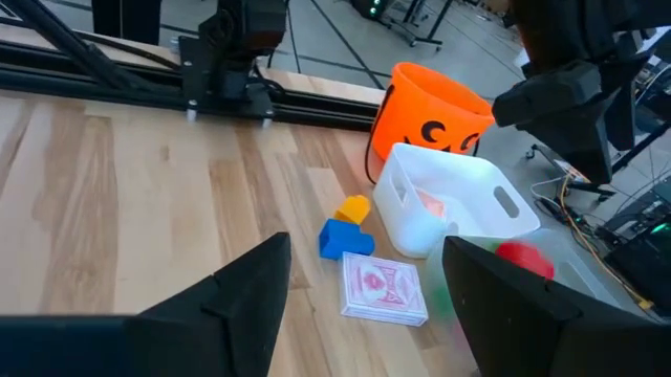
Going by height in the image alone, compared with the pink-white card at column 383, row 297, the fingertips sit higher.
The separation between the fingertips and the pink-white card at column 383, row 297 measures 0.259 m.
